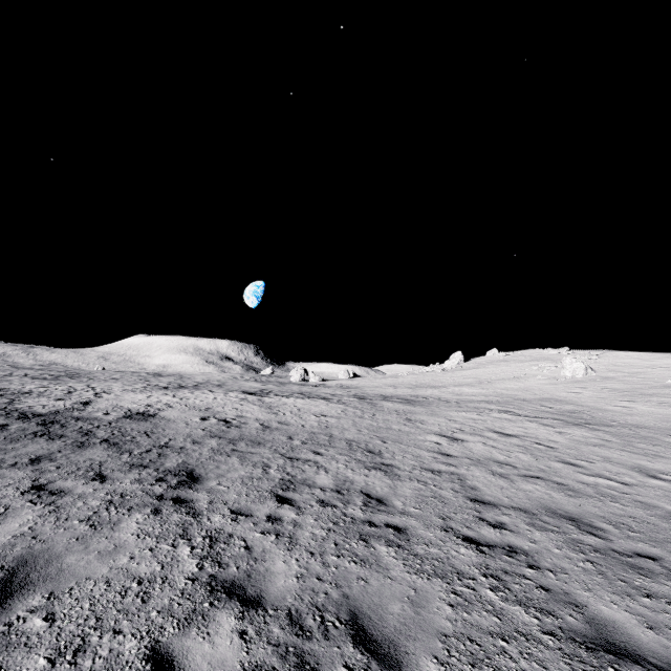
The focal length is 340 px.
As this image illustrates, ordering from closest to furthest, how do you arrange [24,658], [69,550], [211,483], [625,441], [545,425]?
[24,658]
[69,550]
[211,483]
[625,441]
[545,425]

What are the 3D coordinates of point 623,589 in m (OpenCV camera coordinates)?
(3.92, 3.47, 4.57)

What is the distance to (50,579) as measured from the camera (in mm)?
3924

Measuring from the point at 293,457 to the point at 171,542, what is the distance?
549cm

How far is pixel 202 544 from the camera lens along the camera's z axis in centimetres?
494

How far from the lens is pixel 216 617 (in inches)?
139

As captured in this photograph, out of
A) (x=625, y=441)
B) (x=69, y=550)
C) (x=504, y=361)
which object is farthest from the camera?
(x=504, y=361)

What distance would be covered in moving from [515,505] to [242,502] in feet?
19.3

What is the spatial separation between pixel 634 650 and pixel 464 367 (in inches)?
2229

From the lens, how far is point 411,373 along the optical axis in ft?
206

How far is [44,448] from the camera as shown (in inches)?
371

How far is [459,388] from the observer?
4041 cm

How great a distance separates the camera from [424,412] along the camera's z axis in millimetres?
21766

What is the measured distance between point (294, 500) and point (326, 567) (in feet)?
8.00

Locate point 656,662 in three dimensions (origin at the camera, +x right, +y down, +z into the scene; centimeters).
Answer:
(323, 329, 338)

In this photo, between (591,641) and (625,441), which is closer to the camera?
(591,641)

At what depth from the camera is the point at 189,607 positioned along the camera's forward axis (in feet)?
11.9

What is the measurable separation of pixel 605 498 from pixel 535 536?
3.73 meters

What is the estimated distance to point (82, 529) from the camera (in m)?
5.09

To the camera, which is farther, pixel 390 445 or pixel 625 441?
pixel 625 441

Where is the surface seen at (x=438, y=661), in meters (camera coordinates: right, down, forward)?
(0.98, 3.09, 3.19)

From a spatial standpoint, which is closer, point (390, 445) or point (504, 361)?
point (390, 445)

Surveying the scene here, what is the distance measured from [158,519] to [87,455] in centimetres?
502
